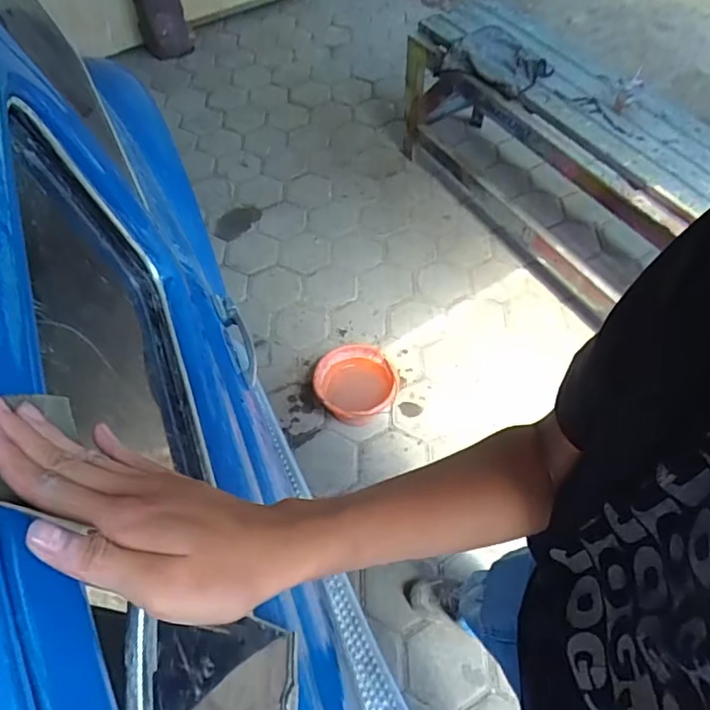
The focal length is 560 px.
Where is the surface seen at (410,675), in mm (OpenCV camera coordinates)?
(128, 743, 1283)

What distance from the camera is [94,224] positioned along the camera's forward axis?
69.7cm

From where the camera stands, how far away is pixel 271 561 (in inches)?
11.01

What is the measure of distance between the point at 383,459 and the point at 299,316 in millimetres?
588

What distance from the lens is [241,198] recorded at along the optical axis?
86.65 inches

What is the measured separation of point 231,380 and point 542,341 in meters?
1.181

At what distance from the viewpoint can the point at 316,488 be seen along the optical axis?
1566mm

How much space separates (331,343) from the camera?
185.4 cm

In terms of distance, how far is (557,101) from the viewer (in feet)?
5.063

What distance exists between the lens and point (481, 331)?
5.970ft

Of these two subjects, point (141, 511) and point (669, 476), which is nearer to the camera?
point (141, 511)

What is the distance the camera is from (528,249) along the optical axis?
1.881m

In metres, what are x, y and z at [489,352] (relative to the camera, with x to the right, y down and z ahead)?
(0.423, -0.008, 1.774)

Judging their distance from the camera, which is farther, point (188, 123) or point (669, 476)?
point (188, 123)

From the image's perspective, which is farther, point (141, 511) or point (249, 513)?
point (249, 513)

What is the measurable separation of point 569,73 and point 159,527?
1647 millimetres

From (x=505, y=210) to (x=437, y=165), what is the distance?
0.404 m

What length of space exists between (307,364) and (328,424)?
0.851 feet

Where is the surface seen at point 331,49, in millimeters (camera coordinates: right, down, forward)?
(-109, -1415, 2638)

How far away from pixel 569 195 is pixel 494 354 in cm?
74.5

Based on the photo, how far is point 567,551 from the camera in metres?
0.436

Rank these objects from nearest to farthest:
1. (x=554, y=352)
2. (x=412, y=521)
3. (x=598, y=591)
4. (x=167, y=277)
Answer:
1. (x=412, y=521)
2. (x=598, y=591)
3. (x=167, y=277)
4. (x=554, y=352)

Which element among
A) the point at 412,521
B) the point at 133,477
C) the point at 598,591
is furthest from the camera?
the point at 598,591
